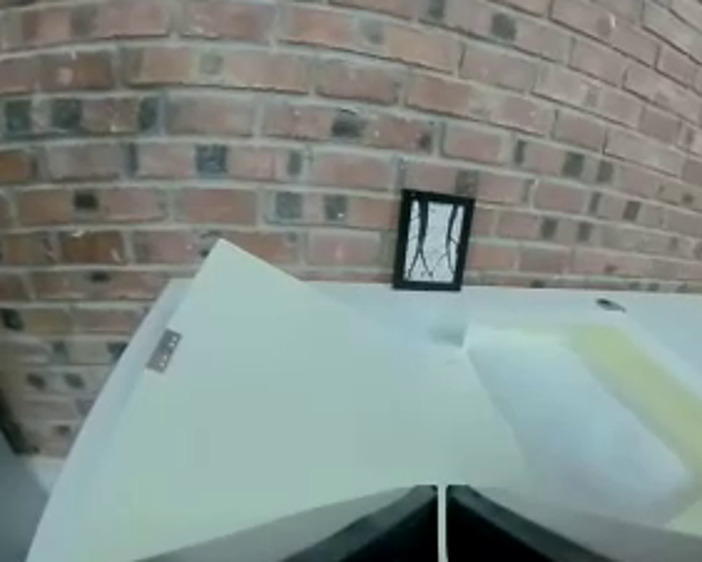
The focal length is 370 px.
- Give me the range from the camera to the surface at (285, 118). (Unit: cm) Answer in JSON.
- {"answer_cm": 48.4}
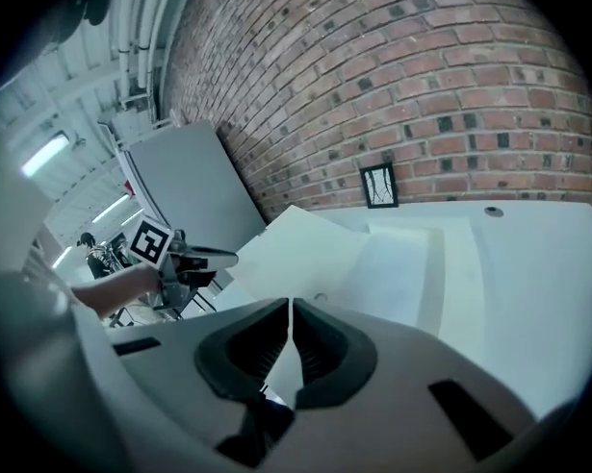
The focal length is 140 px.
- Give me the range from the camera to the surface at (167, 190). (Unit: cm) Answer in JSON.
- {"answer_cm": 56.0}
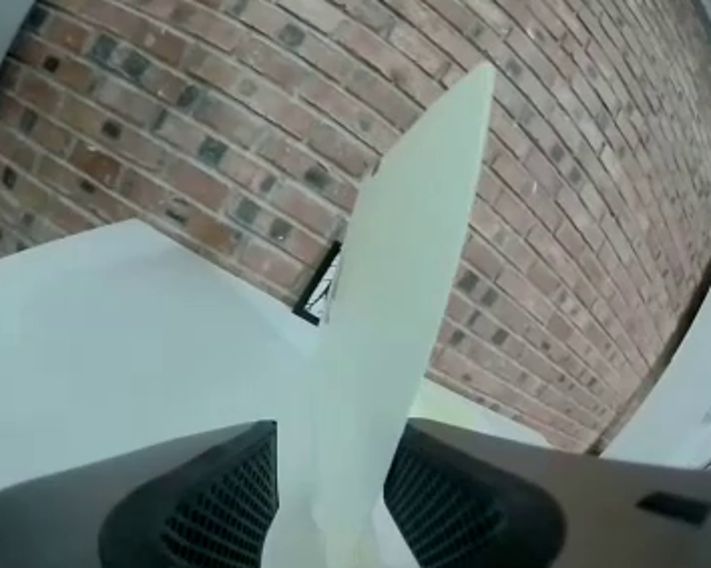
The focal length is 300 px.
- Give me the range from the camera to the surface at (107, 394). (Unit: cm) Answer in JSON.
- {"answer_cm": 17.9}
